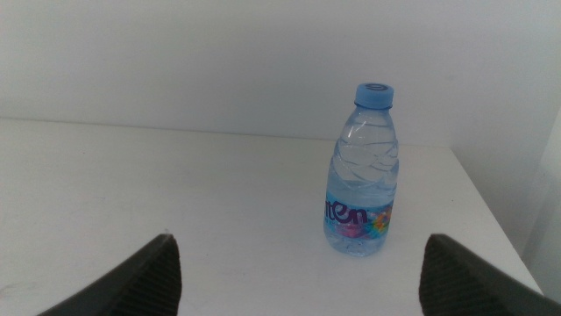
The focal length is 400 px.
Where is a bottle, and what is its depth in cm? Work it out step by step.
Location: (365, 162)
Edges: (352, 255), (375, 84)
Span in pixels = sqrt((375 - 352)**2 + (255 - 84)**2) = 173 px
Physical span ~ 16.4 cm
Depth = focal length * physical span / span in pixels = 400 * 16.4 / 173 = 37.9 cm
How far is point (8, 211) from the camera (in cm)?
43.9
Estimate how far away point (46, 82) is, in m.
0.666
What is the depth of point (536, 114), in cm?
59.4
